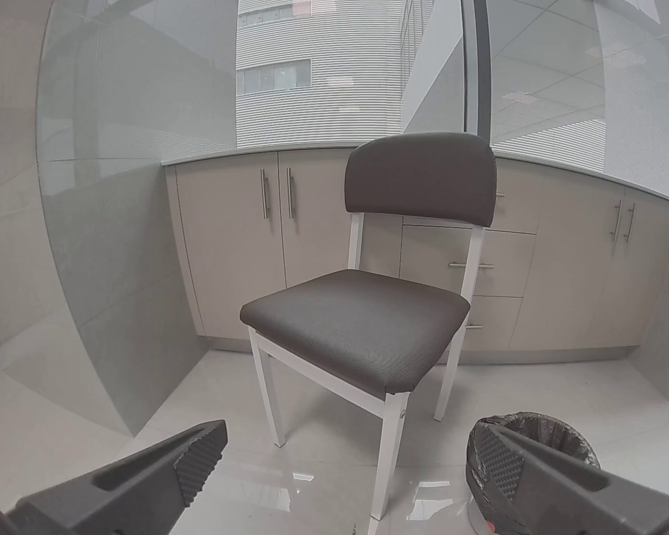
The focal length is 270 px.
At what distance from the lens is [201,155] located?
31.10 inches

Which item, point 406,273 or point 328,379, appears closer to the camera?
point 328,379

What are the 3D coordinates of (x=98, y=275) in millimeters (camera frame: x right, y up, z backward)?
(-626, -5, -573)

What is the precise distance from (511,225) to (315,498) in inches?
37.24

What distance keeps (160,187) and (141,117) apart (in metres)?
0.236

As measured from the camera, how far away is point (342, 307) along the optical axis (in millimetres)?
502

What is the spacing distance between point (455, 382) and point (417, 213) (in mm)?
669

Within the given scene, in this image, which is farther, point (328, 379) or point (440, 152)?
point (440, 152)

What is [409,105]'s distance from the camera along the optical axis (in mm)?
1125

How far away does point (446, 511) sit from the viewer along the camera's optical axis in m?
0.440

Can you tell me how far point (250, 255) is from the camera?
886mm

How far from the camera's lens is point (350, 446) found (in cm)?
65.4

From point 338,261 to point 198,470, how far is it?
801mm

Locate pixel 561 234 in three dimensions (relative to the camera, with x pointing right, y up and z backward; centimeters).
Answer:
(74.8, 12.9, -71.5)

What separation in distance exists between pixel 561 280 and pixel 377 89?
44.13 inches

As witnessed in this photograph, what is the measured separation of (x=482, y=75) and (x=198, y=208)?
1.305m

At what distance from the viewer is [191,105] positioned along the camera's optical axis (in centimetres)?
90.5

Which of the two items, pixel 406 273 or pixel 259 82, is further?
pixel 259 82

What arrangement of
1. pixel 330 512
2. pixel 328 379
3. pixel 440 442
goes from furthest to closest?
pixel 440 442, pixel 330 512, pixel 328 379

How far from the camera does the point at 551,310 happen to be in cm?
79.7

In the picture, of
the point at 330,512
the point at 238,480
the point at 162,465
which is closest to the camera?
the point at 162,465

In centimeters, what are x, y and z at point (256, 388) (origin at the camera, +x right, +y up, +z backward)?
(-28.7, -43.3, -89.1)

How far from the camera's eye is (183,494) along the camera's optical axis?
0.058 meters
